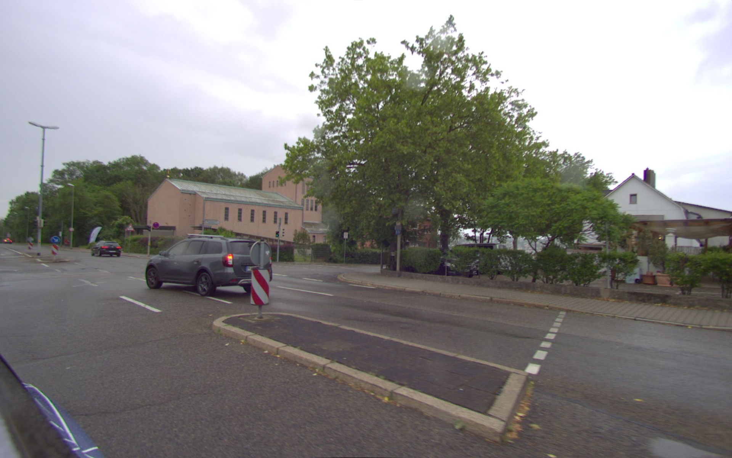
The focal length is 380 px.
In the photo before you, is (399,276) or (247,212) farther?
(247,212)

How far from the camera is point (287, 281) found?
15598 millimetres

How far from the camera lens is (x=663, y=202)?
108 feet

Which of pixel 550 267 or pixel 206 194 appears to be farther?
pixel 206 194

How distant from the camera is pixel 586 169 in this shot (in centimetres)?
5518

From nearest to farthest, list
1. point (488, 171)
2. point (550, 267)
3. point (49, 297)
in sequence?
point (49, 297) < point (550, 267) < point (488, 171)

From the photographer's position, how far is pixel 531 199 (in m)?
11.8

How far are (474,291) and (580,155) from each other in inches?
2002

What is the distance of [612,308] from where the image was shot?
9597 millimetres

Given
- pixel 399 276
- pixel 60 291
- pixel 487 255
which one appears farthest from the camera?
pixel 399 276

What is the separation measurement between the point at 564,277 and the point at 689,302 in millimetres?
3062

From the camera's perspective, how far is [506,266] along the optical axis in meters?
13.5

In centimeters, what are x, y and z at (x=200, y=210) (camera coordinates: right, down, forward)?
(-2650, -273, 6307)

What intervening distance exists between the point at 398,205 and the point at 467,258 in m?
3.62

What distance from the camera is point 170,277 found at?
10.8 meters

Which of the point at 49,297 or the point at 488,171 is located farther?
the point at 488,171

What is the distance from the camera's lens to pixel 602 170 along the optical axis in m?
65.8

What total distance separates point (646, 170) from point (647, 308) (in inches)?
1388

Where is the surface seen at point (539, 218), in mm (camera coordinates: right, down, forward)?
(6031, -301, 12822)

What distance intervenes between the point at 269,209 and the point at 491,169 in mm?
57173

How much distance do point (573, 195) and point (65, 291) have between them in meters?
14.8

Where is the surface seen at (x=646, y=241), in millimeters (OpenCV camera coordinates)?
(13706, 658, 18222)

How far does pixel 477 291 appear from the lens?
41.3 ft
